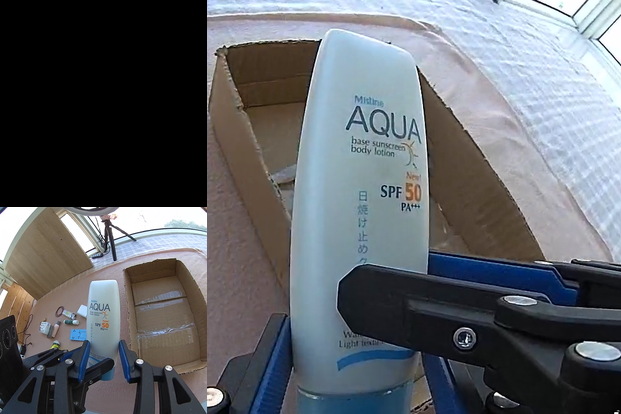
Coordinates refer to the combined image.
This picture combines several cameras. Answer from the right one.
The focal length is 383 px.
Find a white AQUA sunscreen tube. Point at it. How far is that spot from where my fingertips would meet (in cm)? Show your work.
Where the fingertips would meet: pixel (357, 323), depth ≈ 13.1 cm
White AQUA sunscreen tube: pixel (358, 235), depth ≈ 10.8 cm
Ahead = object depth − fingertip depth = 10.8 − 13.1 = -2.3 cm
Right of the fingertips ≈ 0.0 cm
Down from the fingertips ≈ -3.2 cm
Distance = √(ahead² + right² + down²) = √((-2.3)² + 0.0² + (-3.2)²) = 3.9 cm
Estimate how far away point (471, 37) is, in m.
0.587
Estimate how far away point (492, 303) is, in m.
0.077
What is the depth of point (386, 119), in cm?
11.3
